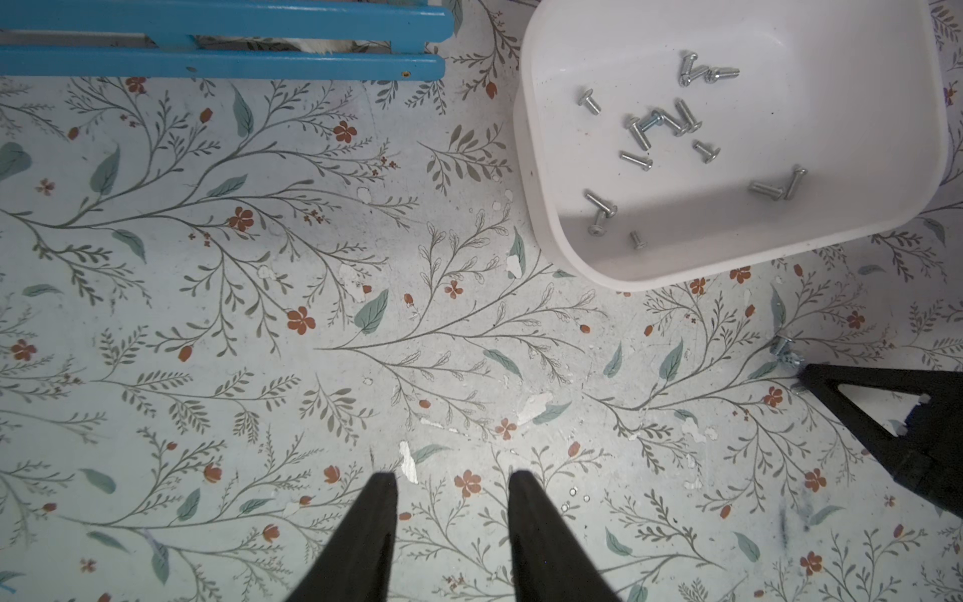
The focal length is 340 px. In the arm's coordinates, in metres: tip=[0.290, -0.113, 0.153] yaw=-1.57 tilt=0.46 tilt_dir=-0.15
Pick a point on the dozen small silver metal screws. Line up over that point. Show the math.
Dozen small silver metal screws: at (657, 122)
Where the gripper would land: (446, 370)
Gap right in the image ≈ 0.153 m
Gap up in the image ≈ 0.168 m
Image right, in the arm's axes = (cos(yaw), sin(yaw)) = (cos(-1.57), sin(-1.57)) = (0.001, -1.000)
Image up, in the arm's axes = (-sin(yaw), cos(yaw)) = (1.000, 0.001)
Move = gap right * image right + gap up * image up = 0.153 * (0.001, -1.000) + 0.168 * (1.000, 0.001) = (0.168, -0.153) m
New position = tip + move = (0.290, -0.113) + (0.168, -0.153) = (0.458, -0.266) m
Distance to move = sqrt(0.168^2 + (-0.153)^2) = 0.227 m
Lined up to begin with (within 0.02 m)? 0.227 >= 0.02, so no
